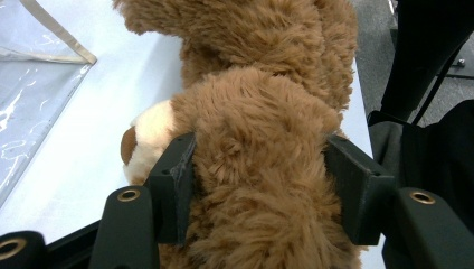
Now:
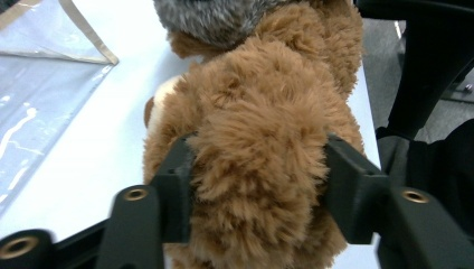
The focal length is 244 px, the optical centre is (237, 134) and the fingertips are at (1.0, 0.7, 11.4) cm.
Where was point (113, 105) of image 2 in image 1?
[95, 109]
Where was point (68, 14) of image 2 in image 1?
[33, 13]
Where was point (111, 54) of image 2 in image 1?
[87, 53]
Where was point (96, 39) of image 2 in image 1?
[69, 38]
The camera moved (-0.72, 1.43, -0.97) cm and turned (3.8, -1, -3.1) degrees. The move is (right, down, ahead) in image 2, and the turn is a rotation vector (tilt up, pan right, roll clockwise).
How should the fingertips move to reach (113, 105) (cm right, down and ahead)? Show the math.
Same point in image 1: (95, 109)
Lens distortion: small
Corrected for the turn = (95, 109) rotated by (-3.8, 1, 3.1) degrees = (103, 118)
Parallax in y = 118 − 105 = 13 px
Pixels from centre = 118 − 134 = -16 px
Depth = (focal length × move down − pixels from centre × move ahead) / parallax = (244 × 1.43 − (-16) × (-0.97)) / 13 = (348.92 − 15.52) / 13 = 333.4 / 13 = 25.6 cm
Right of the camera = (x − centre x) × depth / focal length = (113 − 237) × 25.6 / 244 = -13.0 cm
Down from the camera = (y − centre y) × depth / focal length = (105 − 134) × 25.6 / 244 = -3.0 cm
From the fingertips = (right, down, depth) − fingertips = (-13.0, -3.0, 25.6) − (1.0, 0.7, 11.4) = (-14.0, -3.7, 14.2) cm
If I closed now, would that point be between the fingertips? no
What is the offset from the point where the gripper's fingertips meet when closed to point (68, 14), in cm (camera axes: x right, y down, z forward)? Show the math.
Same point in image 1: (33, 13)
Lens distortion: small
Corrected for the turn = (33, 13) rotated by (-3.8, 1, 3.1) degrees = (52, 24)
Parallax in x = 52 − 68 = -16 px
Pixels from centre = 52 − 237 = -185 px
Depth = (focal length × move right − pixels from centre × move ahead) / parallax = (244 × (-0.72) − (-185) × (-0.97)) / (-16) = (-175.68 − 179.45) / (-16) = -355.13 / (-16) = 22.2 cm
Right of the camera ≈ -15.5 cm
Down from the camera ≈ -11.1 cm
From the fingertips = (right, down, depth) − fingertips = (-15.5, -11.1, 22.2) − (1.0, 0.7, 11.4) = (-16.5, -11.8, 10.8) cm
If I closed now, would that point be between the fingertips? no
